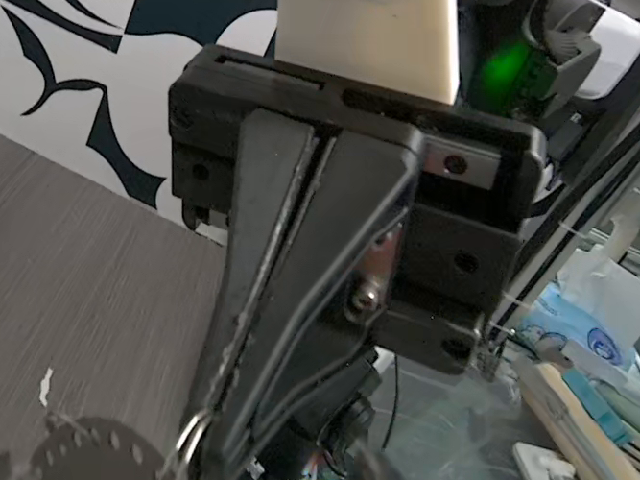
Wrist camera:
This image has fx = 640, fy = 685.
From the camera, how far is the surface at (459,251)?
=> It's 186 millimeters away.
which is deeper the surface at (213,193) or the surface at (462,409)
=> The surface at (462,409) sits farther back.
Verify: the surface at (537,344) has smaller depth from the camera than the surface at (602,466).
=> No
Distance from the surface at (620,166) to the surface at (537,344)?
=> 246 millimeters or so.
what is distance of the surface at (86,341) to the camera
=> 575 millimeters from the camera.
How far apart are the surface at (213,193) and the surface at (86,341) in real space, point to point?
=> About 427 millimeters, straight-line.
